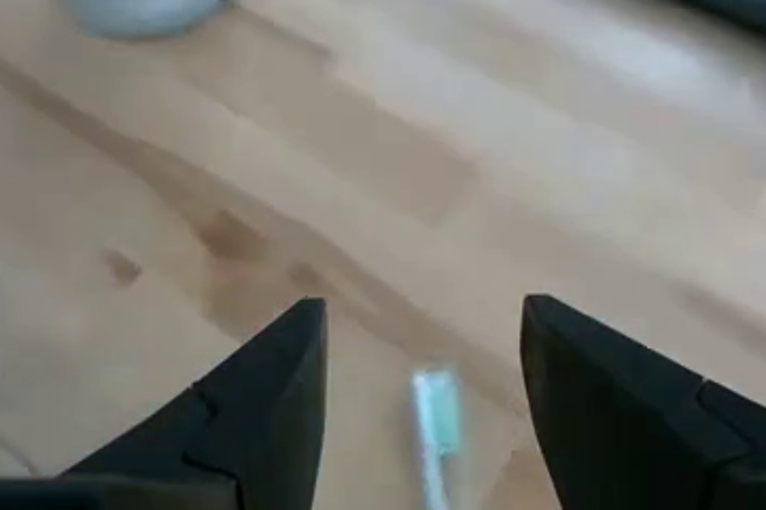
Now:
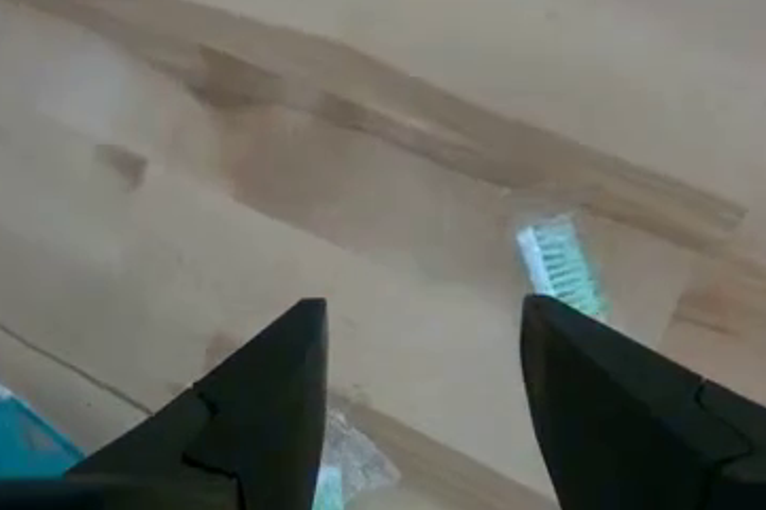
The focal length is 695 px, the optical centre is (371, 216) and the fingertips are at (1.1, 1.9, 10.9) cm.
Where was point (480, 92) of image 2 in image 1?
[404, 285]
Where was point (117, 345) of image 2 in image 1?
[39, 407]
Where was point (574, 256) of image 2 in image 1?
[449, 402]
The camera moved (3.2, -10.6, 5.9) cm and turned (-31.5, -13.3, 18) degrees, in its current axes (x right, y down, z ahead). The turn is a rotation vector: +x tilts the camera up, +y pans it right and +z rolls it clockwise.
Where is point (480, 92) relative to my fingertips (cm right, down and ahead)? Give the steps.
Match in image 1: (404, 285)
Lens distortion: small
With the camera's turn undone = (404, 285) rotated by (31.5, 13.3, -18) degrees = (541, -167)
Parallax in y = -167 − 92 = -259 px
Pixels from centre = -167 − 216 = -383 px
Depth = (focal length × move down − pixels from centre × move ahead) ÷ parallax = (695 × (-10.6) − (-383) × 5.9) ÷ (-259) = (-7367 − (-2259.7)) ÷ (-259) = -5107.3 ÷ (-259) = 19.7 cm
Right of the camera = (x − centre x) × depth ÷ focal length = (480 − 371) × 19.7 ÷ 695 = 3.1 cm
Down from the camera = (y − centre y) × depth ÷ focal length = (92 − 216) × 19.7 ÷ 695 = -3.5 cm
From the fingertips = (right, down, depth) − fingertips = (3.1, -3.5, 19.7) − (1.1, 1.9, 10.9) = (2.0, -5.4, 8.8) cm
Is that point where the fingertips would close? no
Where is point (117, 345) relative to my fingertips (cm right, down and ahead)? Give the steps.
Match in image 1: (39, 407)
Lens distortion: small
With the camera's turn undone = (39, 407) rotated by (31.5, 13.3, -18) degrees = (236, 82)
Parallax in y = 82 − 345 = -263 px
Pixels from centre = 82 − 216 = -134 px
Depth = (focal length × move down − pixels from centre × move ahead) ÷ parallax = (695 × (-10.6) − (-134) × 5.9) ÷ (-263) = (-7367 − (-790.6)) ÷ (-263) = -6576.4 ÷ (-263) = 25.0 cm
Right of the camera = (x − centre x) × depth ÷ focal length = (117 − 371) × 25.0 ÷ 695 = -9.1 cm
Down from the camera = (y − centre y) × depth ÷ focal length = (345 − 216) × 25.0 ÷ 695 = 4.6 cm
From the fingertips = (right, down, depth) − fingertips = (-9.1, 4.6, 25.0) − (1.1, 1.9, 10.9) = (-10.2, 2.7, 14.1) cm
Is that point where the fingertips would close? no
